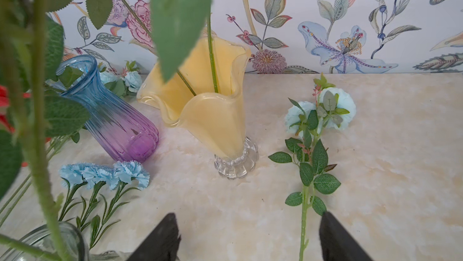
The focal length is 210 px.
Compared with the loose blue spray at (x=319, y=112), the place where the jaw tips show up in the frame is lower.
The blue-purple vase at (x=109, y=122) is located 405 mm from the end effector's fingertips.
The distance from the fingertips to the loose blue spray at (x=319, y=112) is 340 mm.
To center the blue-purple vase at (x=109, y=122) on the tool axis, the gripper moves 266 mm to the left and 116 mm down.
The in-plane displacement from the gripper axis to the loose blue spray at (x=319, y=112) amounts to 134 mm to the right and 101 mm down.
